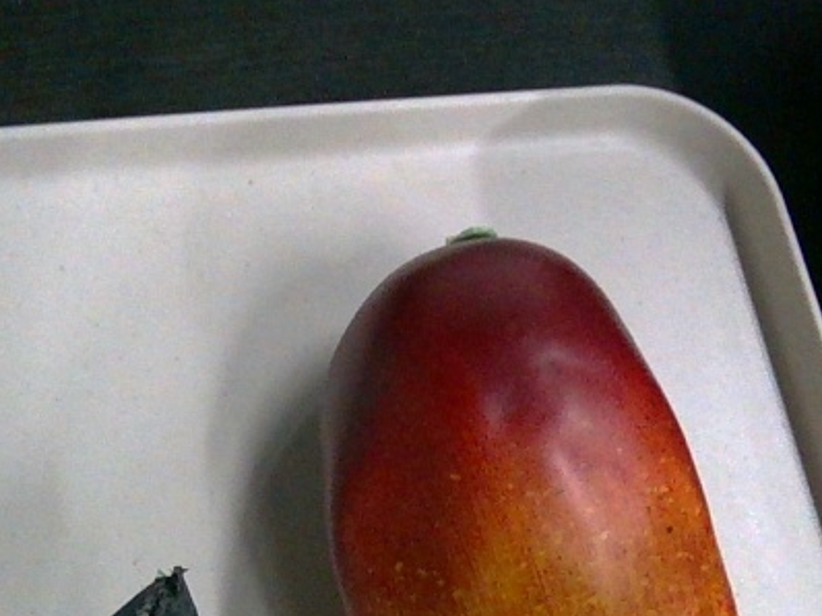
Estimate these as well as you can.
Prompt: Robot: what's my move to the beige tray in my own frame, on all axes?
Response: left: 9.7 cm, then up: 0.1 cm, then forward: 8.3 cm

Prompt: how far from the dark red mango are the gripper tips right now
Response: 0.9 cm

